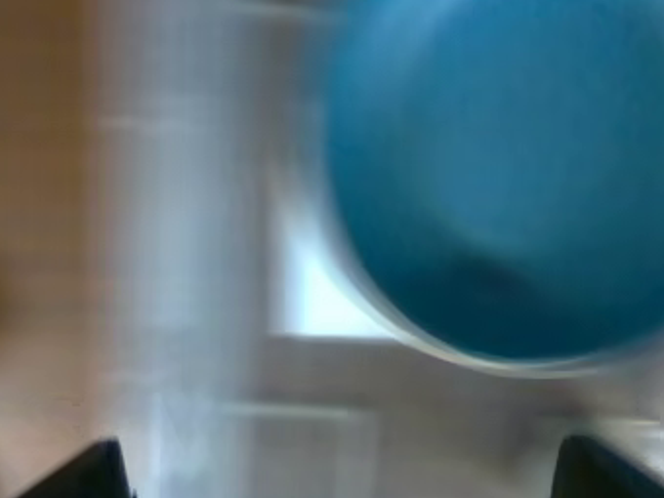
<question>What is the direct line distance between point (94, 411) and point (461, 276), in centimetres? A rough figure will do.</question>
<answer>roughly 21 cm</answer>
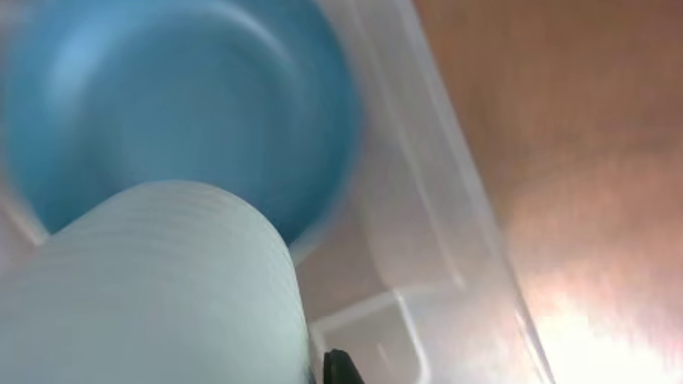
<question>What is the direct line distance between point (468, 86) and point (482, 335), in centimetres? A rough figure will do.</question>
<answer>roughly 20 cm</answer>
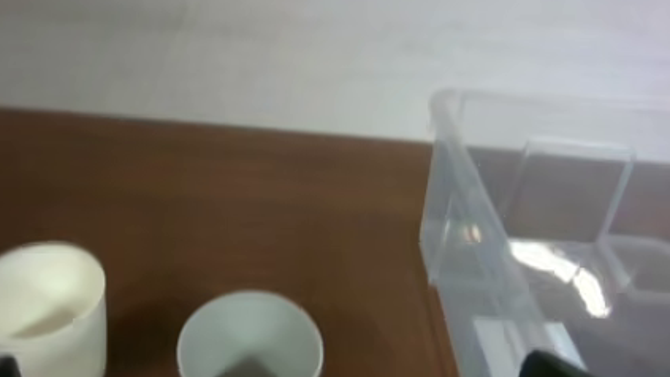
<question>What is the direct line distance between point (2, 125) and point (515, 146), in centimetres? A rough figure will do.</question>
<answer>roughly 56 cm</answer>
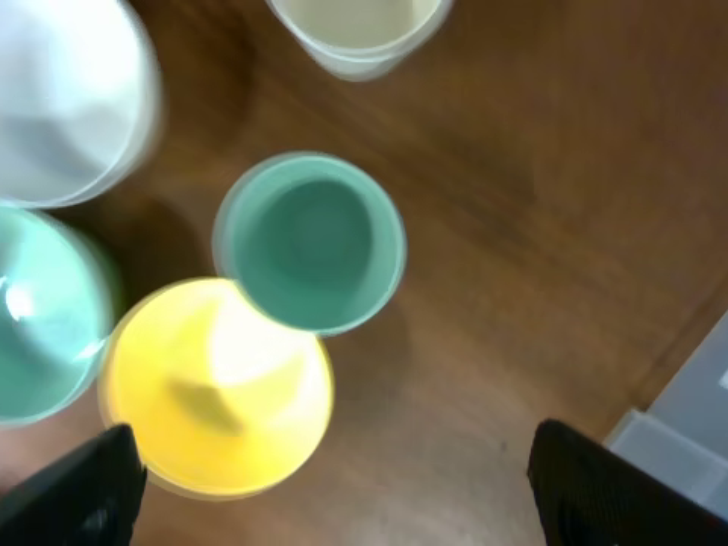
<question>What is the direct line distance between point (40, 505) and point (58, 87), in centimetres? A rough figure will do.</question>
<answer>roughly 28 cm</answer>
